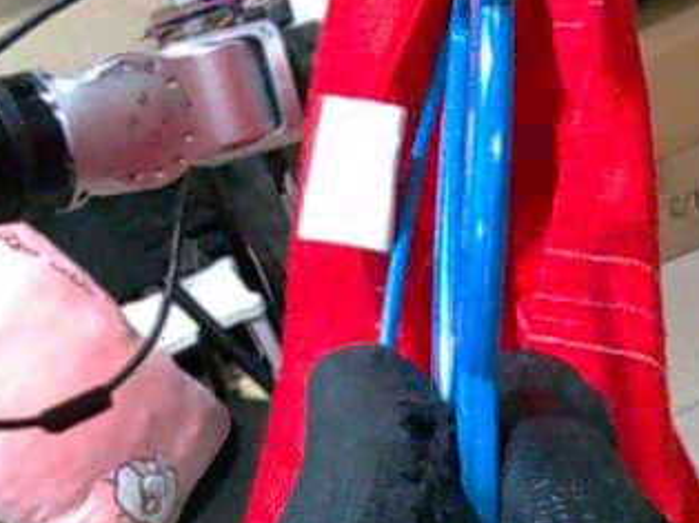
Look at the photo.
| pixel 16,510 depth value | 85 cm. |
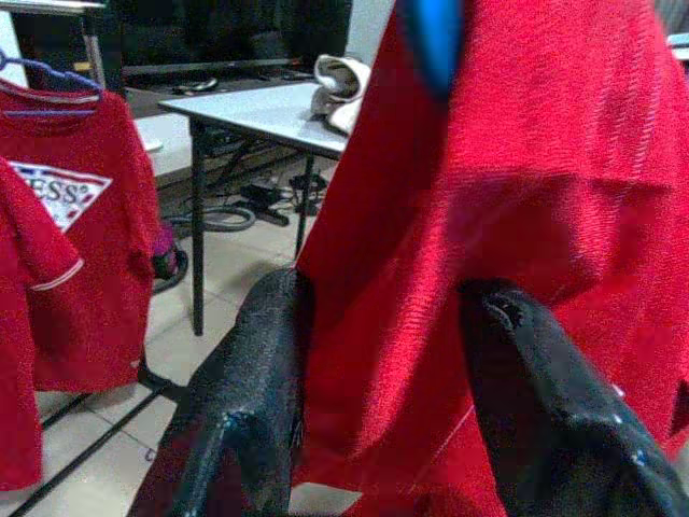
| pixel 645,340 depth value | 12 cm. |
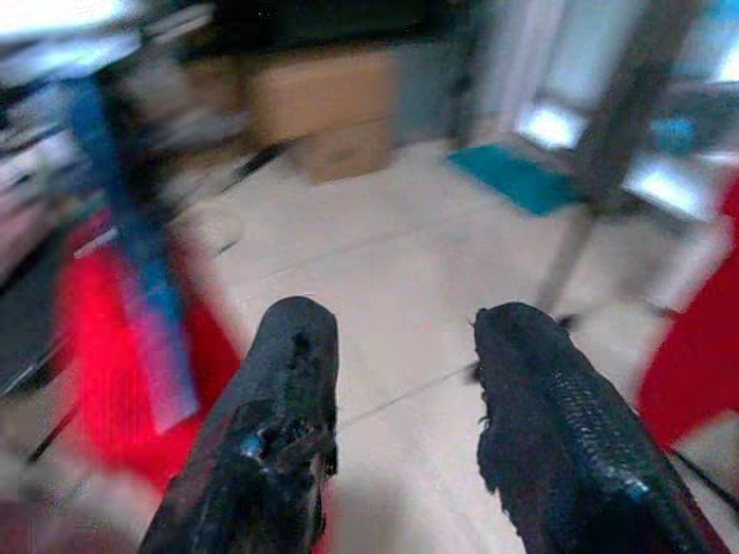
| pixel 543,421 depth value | 7 cm. |
